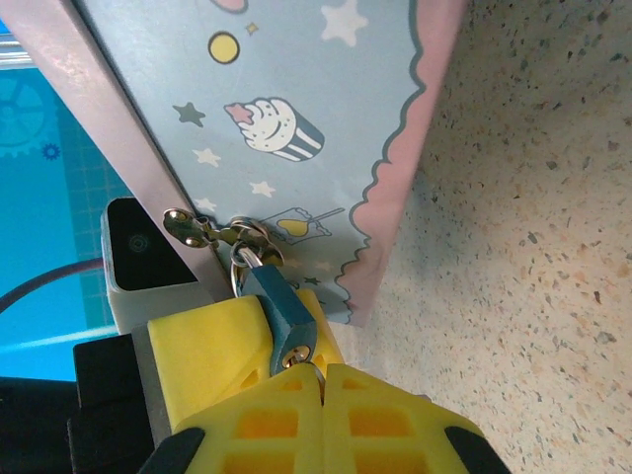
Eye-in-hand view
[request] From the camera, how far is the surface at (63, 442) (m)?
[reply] Approximately 0.181 meters.
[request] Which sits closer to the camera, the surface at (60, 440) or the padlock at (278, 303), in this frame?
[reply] The padlock at (278, 303).
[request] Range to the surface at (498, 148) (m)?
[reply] Approximately 0.146 meters.
